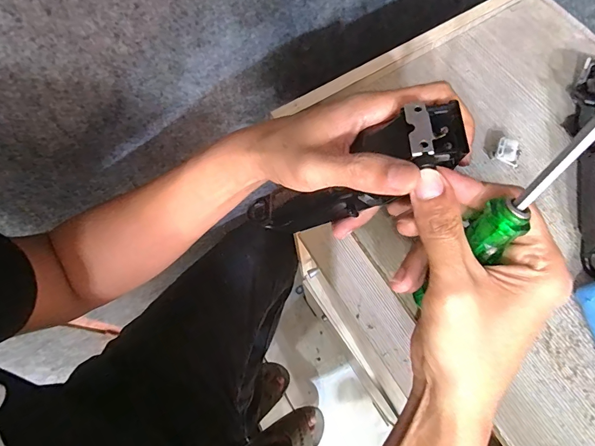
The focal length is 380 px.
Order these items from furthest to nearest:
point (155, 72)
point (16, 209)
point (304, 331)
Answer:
point (304, 331)
point (16, 209)
point (155, 72)

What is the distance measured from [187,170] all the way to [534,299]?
254 mm

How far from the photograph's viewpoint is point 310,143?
9.50 inches

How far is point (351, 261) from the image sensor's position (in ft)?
1.842

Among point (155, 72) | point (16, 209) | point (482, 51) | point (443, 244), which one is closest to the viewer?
point (443, 244)

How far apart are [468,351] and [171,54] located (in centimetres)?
37.3

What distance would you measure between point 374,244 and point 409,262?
6.1 centimetres

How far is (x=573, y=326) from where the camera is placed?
260mm

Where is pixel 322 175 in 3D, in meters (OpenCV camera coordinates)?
(0.015, -0.029, 0.227)

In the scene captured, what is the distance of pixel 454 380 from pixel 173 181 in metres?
0.247

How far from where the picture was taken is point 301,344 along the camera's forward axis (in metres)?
1.133

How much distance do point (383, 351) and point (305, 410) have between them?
54.4cm

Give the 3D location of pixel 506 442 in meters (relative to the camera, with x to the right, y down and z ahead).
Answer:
(0.133, 0.140, 0.240)

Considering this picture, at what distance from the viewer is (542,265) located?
192mm

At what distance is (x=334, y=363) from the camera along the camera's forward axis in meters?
1.098

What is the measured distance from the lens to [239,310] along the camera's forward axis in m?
0.620

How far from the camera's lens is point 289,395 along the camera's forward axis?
1.084m

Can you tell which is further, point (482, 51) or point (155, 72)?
point (155, 72)

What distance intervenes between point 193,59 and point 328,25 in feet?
0.588

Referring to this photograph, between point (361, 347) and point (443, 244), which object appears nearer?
point (443, 244)

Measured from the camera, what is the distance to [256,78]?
47.5cm

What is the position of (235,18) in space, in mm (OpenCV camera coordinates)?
(-62, -210, 391)

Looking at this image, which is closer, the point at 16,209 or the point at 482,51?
the point at 482,51
